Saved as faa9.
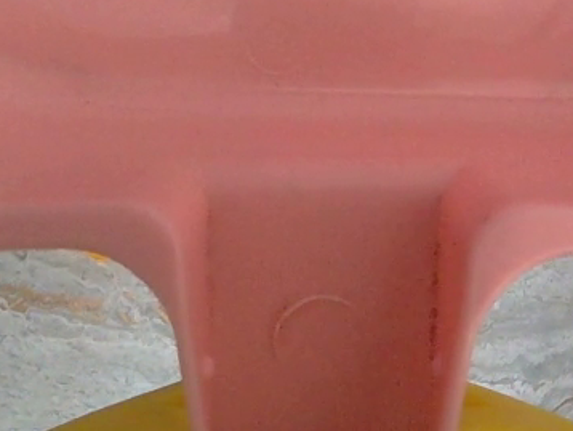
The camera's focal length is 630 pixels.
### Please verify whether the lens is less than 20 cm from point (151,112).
Yep

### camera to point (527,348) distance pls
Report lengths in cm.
About 37.5 cm

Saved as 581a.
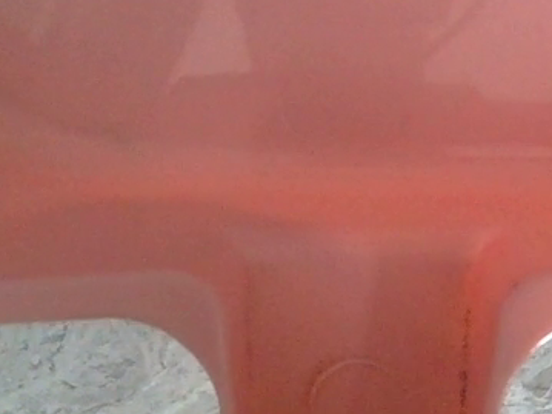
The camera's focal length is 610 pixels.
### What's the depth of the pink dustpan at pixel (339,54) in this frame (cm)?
About 7.6 cm

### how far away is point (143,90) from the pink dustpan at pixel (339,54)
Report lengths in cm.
About 2.5 cm

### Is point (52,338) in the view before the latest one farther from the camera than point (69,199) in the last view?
Yep

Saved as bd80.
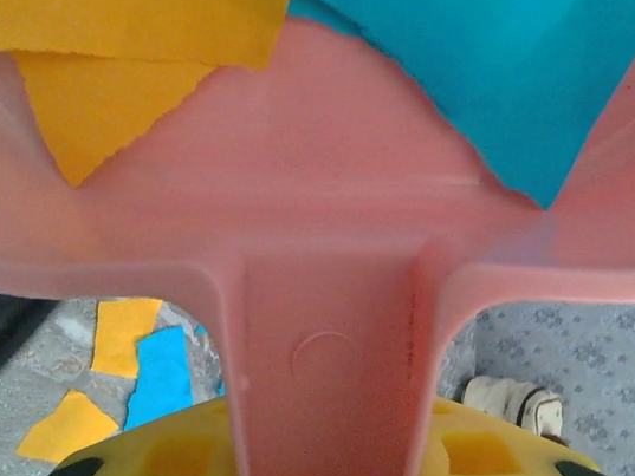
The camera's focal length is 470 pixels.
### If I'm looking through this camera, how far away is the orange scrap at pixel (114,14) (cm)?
About 7.0 cm

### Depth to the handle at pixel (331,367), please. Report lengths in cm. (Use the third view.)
About 5.9 cm

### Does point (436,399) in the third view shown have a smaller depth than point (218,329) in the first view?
Nope

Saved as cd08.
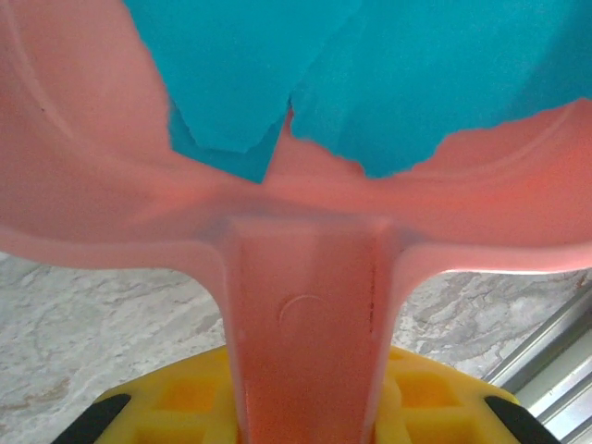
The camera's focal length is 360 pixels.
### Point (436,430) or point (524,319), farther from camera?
Point (524,319)

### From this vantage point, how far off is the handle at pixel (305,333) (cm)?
About 5.8 cm

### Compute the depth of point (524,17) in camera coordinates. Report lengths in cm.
About 7.1 cm

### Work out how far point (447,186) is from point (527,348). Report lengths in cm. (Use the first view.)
About 35.3 cm

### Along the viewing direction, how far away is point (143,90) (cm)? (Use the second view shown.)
About 8.0 cm

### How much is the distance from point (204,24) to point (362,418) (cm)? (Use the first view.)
About 4.9 cm

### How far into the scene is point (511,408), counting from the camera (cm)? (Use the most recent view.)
About 6.0 cm

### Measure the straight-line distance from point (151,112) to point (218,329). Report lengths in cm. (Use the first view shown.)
About 2.7 cm

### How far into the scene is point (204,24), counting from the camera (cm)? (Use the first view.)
About 7.7 cm

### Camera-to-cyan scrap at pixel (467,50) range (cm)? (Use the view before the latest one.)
About 7.2 cm

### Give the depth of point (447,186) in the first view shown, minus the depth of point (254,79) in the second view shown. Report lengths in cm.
-2.1 cm

